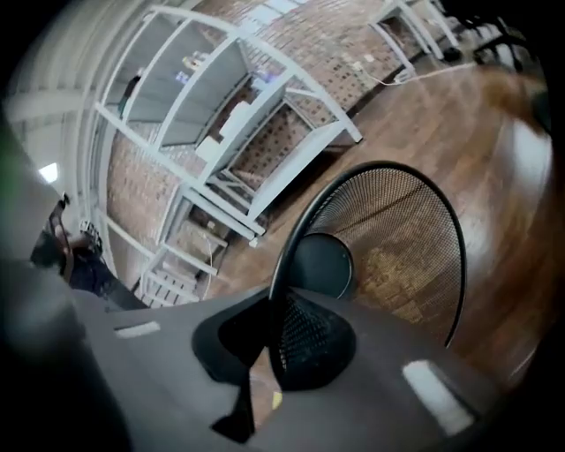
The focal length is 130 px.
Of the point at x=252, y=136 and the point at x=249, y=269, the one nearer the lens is the point at x=249, y=269.
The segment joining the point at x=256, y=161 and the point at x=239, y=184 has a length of 11.1 inches.
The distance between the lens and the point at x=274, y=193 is 32.6 inches.
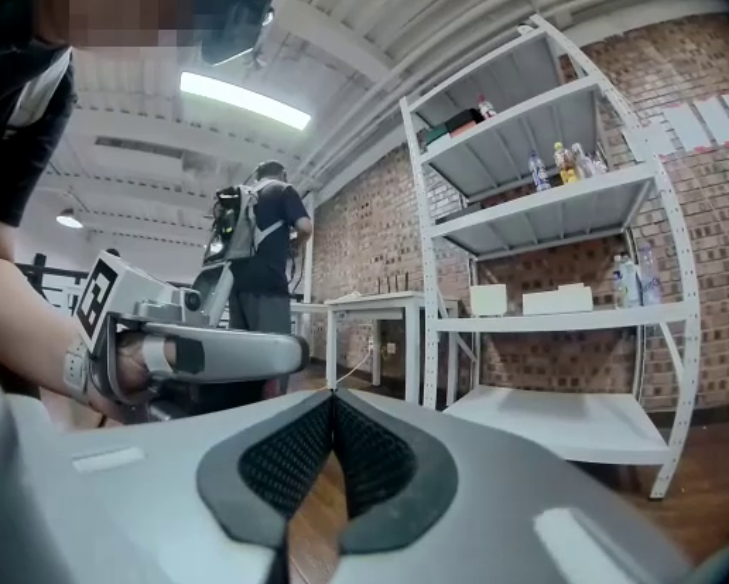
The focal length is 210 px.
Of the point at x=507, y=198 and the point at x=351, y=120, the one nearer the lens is the point at x=507, y=198.
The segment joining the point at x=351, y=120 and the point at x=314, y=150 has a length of 21.3 inches.
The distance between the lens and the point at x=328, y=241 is 106.2 inches.
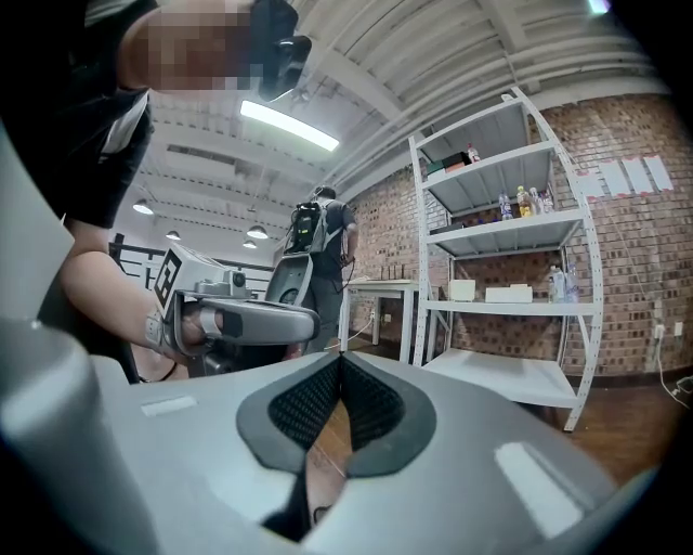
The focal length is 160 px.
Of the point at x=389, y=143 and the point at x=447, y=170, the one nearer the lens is the point at x=447, y=170.
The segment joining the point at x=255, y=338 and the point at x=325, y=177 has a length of 112.4 inches.
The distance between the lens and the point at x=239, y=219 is 184.7 inches.
